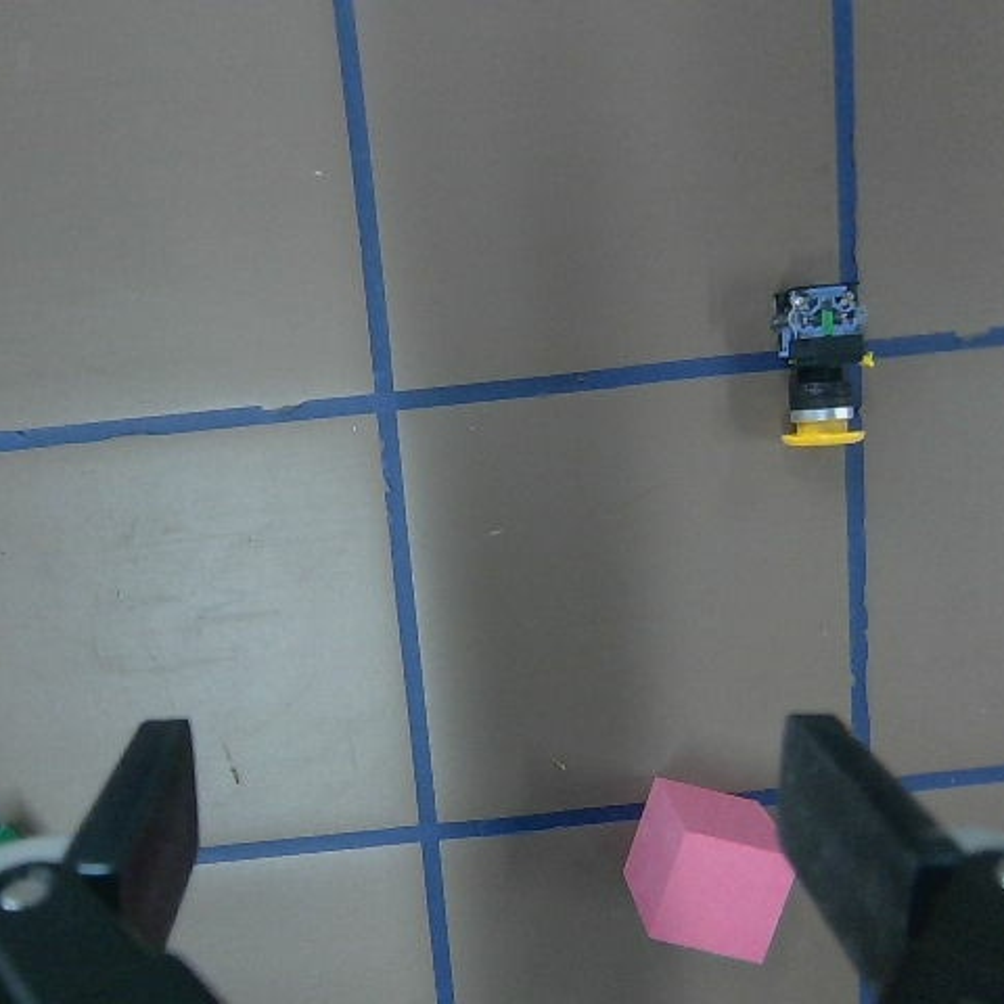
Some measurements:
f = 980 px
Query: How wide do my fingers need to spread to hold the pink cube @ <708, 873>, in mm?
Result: 81
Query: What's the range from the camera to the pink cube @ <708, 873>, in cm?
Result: 47.4
